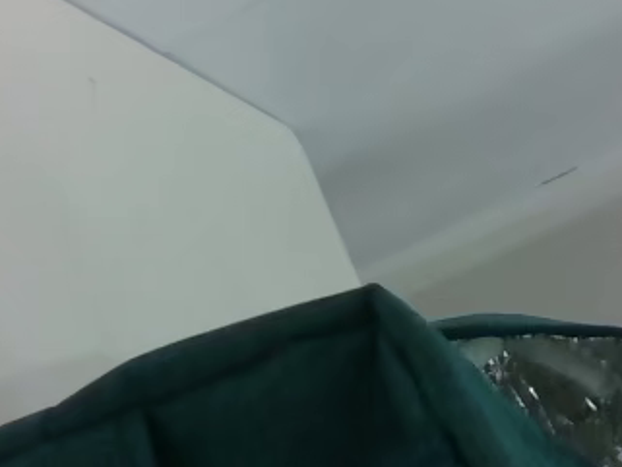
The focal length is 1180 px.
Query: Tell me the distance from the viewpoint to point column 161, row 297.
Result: 20.9 in
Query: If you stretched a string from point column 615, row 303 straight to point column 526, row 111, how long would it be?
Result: 22.9 in
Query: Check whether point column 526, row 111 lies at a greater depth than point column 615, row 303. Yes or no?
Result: no
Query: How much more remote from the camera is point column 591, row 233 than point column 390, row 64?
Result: 28.4 in
